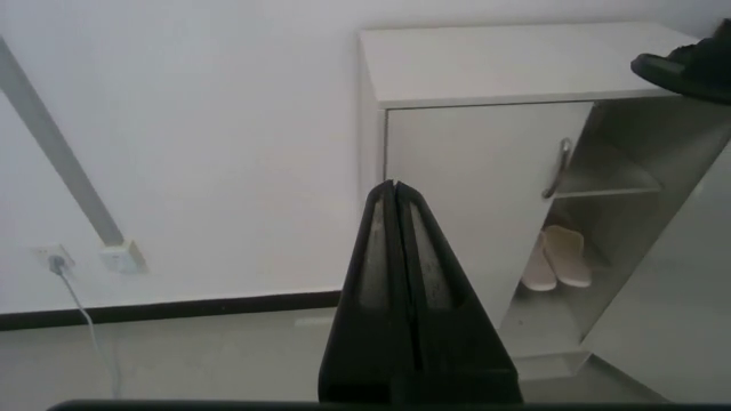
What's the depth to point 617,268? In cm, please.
about 70.6 centimetres
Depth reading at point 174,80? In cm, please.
about 59.9 centimetres
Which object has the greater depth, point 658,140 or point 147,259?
point 147,259
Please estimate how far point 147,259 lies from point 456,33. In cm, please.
about 78.8 centimetres
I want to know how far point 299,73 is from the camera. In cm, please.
about 61.3 centimetres
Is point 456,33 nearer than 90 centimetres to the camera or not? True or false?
true
